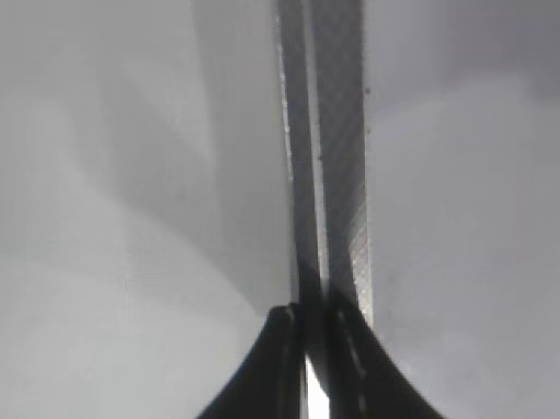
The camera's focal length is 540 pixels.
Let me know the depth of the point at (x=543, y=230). 12.9 cm
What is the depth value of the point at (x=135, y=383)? 14.9 cm
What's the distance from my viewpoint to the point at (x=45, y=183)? 13.0 cm
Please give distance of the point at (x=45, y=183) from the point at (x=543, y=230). 11.9 cm
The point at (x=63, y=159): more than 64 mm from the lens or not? Yes
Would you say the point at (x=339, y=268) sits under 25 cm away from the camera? Yes
